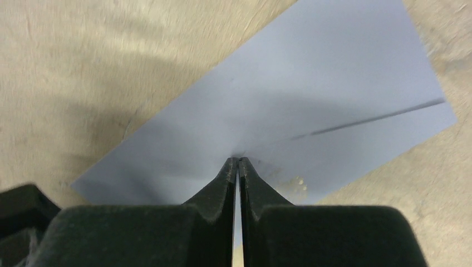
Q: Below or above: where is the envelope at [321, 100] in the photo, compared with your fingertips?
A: Above.
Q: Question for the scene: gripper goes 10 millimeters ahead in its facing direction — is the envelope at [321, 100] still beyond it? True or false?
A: True.
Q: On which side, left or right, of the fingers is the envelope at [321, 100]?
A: Right.
